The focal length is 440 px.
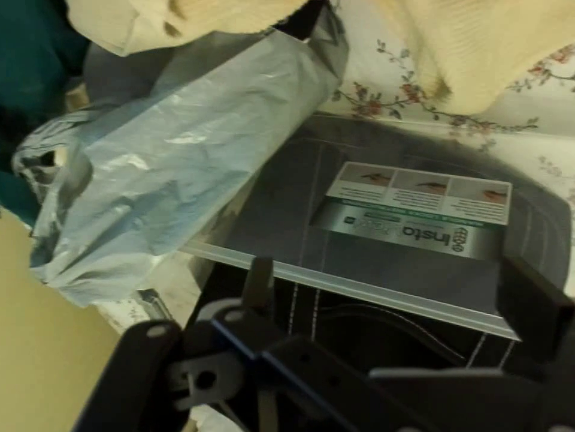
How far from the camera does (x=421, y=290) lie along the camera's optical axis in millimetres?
302

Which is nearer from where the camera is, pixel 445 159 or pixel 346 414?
pixel 346 414

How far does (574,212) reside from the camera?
484 mm

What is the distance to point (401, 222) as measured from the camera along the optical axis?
362 millimetres

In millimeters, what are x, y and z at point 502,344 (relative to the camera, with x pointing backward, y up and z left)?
(-391, -117, -196)

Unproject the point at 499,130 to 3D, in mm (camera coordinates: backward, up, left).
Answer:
(-452, 89, -222)

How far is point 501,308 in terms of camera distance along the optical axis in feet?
0.51

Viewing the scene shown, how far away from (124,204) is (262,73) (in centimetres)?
15.7

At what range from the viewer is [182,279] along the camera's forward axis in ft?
1.66

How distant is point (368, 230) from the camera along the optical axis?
35.9 cm

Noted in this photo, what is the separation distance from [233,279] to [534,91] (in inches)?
13.51

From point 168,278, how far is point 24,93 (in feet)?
0.83

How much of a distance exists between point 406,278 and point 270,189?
0.19 metres

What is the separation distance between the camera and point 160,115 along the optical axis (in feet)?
1.20

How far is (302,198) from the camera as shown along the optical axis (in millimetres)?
434

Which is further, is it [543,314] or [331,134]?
[331,134]

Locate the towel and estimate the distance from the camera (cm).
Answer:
(477,54), 40.1 cm
